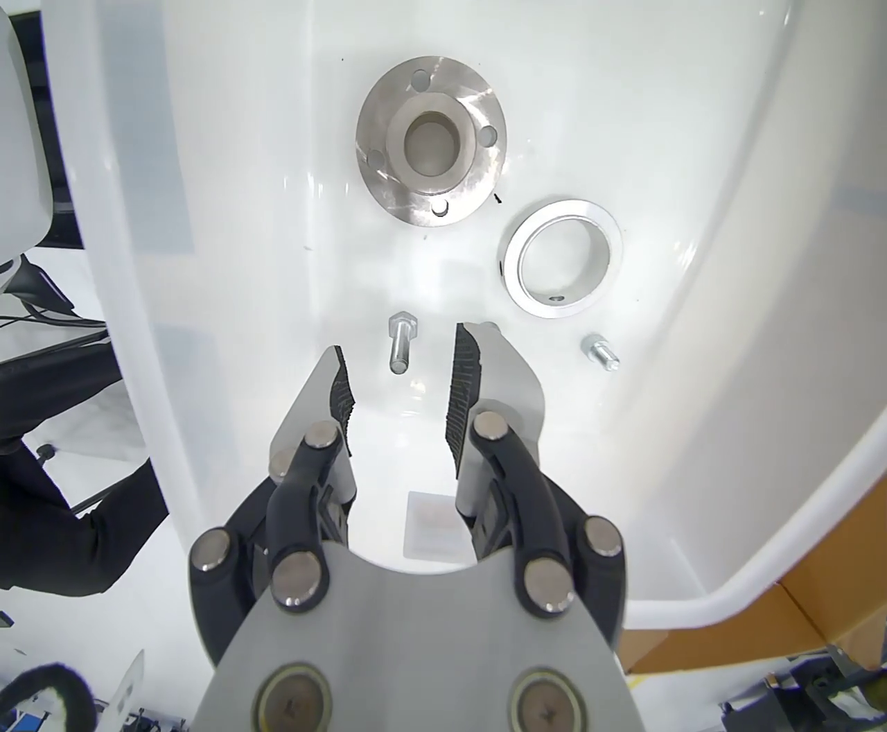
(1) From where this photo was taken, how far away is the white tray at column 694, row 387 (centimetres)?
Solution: Estimated at 17.8 centimetres.
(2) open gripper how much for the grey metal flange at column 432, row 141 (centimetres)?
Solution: Probably around 5.5 centimetres.
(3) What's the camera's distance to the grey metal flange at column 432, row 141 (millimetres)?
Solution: It's about 110 millimetres away.
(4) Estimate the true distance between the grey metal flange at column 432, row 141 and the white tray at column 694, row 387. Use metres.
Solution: Just about 0.188 metres.
